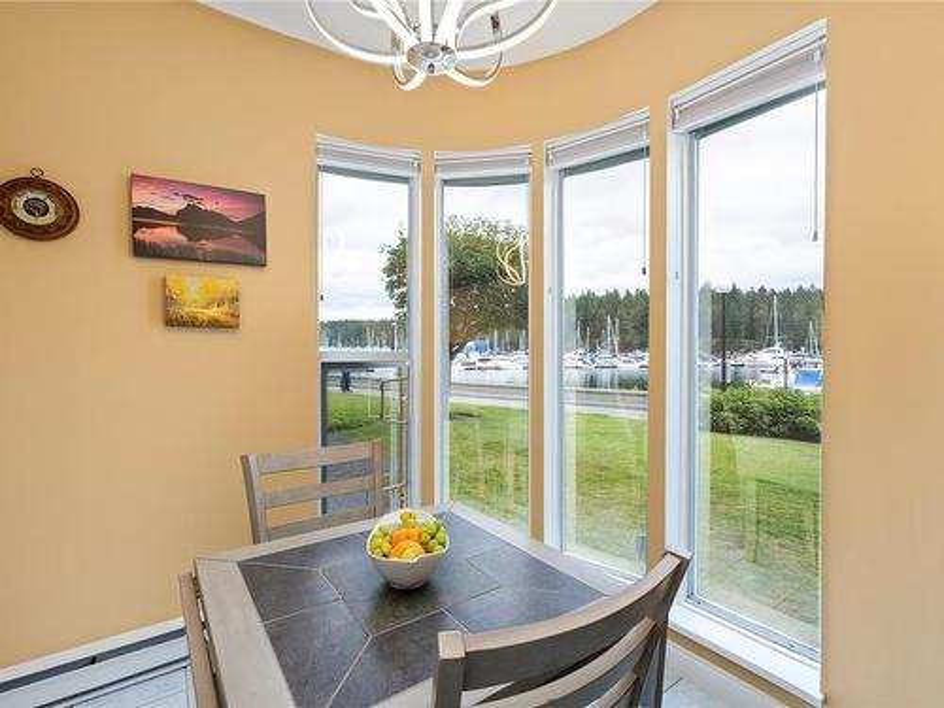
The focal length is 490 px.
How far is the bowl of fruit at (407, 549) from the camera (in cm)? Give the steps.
Opposite edges: (365, 546), (449, 546)
Physical size ≈ 20.6 cm
Apparent size = 449 - 365 = 84 px
Depth = focal length × physical size / apparent size = 490 × 20.6 / 84 = 120.2 cm
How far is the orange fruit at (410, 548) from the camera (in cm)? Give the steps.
Opposite edges: (390, 551), (425, 551)
Physical size ≈ 8.5 cm
Apparent size = 425 - 390 = 35 px
Depth = focal length × physical size / apparent size = 490 × 8.5 / 35 = 119.0 cm
